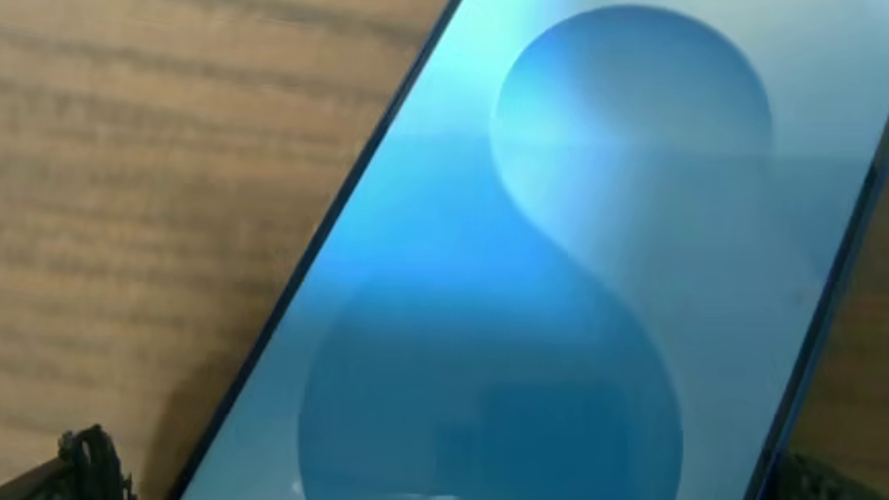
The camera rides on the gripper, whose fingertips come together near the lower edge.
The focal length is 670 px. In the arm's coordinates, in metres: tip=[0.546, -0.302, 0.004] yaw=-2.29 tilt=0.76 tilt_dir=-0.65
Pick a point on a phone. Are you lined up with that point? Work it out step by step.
Phone: at (484, 455)
Where the gripper would land, going straight down: (434, 494)
Error right in the picture ≈ 0.007 m
Error up in the picture ≈ 0.005 m
Picture right, in the arm's axes = (cos(yaw), sin(yaw)) = (cos(-2.29), sin(-2.29)) = (-0.659, -0.752)
Picture up, in the arm's axes = (-sin(yaw), cos(yaw)) = (0.752, -0.659)
Move = error right × picture right + error up × picture up = 0.007 × (-0.659, -0.752) + 0.005 × (0.752, -0.659) = (-0.001, -0.009) m
Goal = tip + move = (0.546, -0.302) + (-0.001, -0.009) = (0.545, -0.311) m
Distance to move = √((-0.001)² + (-0.009)²) = 0.009 m
Lined up (within 0.02 m)? 0.009 < 0.02, so yes
